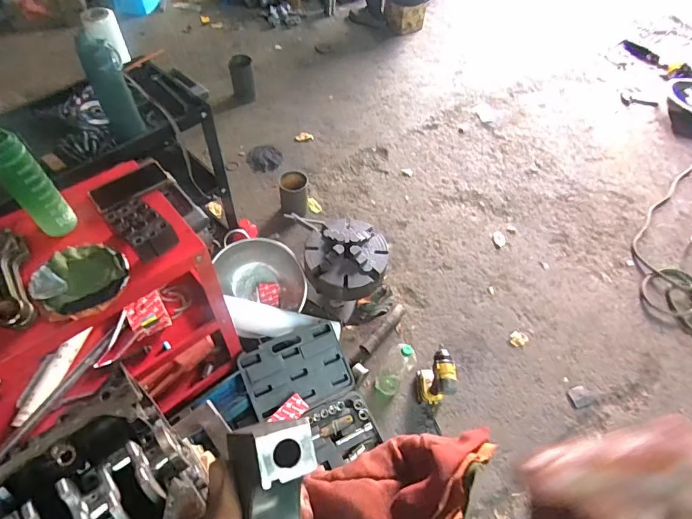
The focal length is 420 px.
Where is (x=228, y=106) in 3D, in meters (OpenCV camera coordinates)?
(-0.661, -0.859, 2.361)

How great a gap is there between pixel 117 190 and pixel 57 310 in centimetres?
48.9

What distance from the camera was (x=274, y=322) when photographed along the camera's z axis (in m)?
1.476

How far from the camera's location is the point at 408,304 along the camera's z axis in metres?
1.704

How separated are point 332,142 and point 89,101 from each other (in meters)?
1.307

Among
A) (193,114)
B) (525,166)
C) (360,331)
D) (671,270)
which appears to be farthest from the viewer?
(525,166)

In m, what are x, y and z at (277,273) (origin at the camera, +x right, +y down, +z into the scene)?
(-0.267, 0.053, 1.631)

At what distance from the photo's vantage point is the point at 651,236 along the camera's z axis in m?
2.129

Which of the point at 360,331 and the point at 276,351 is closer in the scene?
the point at 276,351

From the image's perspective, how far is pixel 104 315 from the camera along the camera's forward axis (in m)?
0.810

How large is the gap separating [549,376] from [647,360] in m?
0.465

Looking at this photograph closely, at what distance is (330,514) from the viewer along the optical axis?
9.29 inches

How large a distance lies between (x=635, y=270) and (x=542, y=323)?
0.618 metres

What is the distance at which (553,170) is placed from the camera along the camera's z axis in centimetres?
237.4

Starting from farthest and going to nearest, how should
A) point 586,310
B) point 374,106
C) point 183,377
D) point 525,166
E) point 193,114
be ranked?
point 374,106 > point 525,166 > point 586,310 > point 183,377 > point 193,114

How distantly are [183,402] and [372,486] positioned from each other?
51.17 inches

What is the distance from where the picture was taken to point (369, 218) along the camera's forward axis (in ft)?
6.577

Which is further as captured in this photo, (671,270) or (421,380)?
(671,270)

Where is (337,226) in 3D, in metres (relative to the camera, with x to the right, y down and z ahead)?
(-0.033, -0.125, 1.597)

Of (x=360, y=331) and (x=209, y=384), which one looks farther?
(x=360, y=331)

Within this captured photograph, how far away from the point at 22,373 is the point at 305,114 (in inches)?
73.71

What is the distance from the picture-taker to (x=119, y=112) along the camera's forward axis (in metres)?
1.003

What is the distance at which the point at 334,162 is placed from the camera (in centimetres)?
220.4
